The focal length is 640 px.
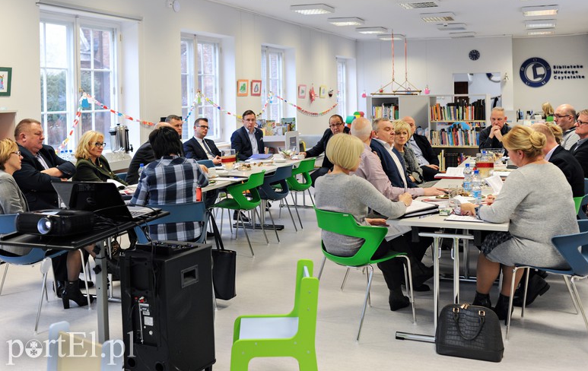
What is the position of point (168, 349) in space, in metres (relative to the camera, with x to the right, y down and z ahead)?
(-0.60, 0.78, 3.03)

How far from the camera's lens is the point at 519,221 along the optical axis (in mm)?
3788

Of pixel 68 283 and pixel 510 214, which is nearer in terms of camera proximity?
pixel 510 214

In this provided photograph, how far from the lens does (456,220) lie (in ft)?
12.4

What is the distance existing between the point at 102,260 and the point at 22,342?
62.4 inches

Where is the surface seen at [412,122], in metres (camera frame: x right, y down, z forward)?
(1.42, -0.75, 7.67)

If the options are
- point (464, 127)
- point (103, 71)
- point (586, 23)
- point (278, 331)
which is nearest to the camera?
point (278, 331)

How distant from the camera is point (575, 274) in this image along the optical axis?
3682 mm

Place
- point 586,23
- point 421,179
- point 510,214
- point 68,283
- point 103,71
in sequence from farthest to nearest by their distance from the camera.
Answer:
point 586,23, point 103,71, point 421,179, point 68,283, point 510,214

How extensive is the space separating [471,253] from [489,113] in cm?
437

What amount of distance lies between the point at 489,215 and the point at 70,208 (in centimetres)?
230

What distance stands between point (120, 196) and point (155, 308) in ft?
1.95

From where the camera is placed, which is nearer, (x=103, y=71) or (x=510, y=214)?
(x=510, y=214)

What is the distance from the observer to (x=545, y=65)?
17.5 metres

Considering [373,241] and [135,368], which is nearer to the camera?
[135,368]

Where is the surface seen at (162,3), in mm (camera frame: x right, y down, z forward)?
(-1846, -2555, 8956)

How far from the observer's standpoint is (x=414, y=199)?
4.71m

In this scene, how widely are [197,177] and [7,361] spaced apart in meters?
1.72

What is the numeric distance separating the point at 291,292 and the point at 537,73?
48.6ft

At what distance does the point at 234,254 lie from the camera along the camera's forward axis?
4.07m

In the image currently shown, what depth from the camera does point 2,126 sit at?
20.5 ft

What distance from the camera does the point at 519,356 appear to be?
3663 mm

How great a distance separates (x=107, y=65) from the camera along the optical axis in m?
8.47
